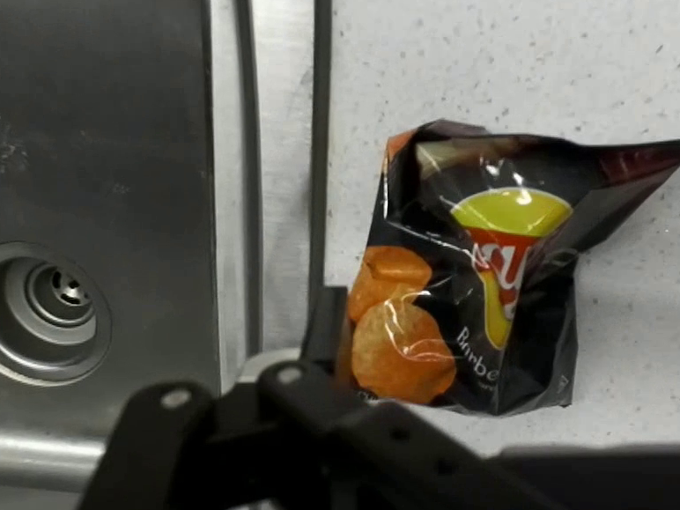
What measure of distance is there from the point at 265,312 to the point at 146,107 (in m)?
0.17

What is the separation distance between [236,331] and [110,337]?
0.653 ft

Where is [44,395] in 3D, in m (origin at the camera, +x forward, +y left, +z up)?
(0.494, 0.213, -0.102)

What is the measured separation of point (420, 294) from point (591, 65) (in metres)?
0.12

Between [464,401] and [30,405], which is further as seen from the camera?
[30,405]

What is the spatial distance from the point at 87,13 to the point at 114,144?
77 mm

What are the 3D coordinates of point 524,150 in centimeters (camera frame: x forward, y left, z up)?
(21.9, -6.4, 3.6)

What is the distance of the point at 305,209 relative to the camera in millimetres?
290

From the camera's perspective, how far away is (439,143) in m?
0.23

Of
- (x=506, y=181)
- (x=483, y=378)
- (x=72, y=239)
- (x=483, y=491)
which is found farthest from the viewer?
(x=72, y=239)

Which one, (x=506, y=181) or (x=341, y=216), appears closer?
(x=506, y=181)

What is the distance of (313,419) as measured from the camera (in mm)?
102

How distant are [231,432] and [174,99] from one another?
1.058 feet

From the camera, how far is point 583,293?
0.979 feet

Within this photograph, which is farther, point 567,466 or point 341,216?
point 341,216

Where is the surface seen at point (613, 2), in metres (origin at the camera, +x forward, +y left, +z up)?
(0.247, -0.109, 0.101)

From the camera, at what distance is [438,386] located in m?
0.27

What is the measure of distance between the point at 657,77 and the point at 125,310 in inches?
14.29

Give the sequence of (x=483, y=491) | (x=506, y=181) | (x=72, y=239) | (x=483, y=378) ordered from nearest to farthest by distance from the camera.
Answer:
1. (x=483, y=491)
2. (x=506, y=181)
3. (x=483, y=378)
4. (x=72, y=239)

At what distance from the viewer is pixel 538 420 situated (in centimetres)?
33.3

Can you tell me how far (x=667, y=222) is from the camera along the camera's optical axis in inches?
10.96

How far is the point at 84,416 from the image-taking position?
0.49 metres

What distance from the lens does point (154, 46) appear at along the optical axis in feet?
1.27
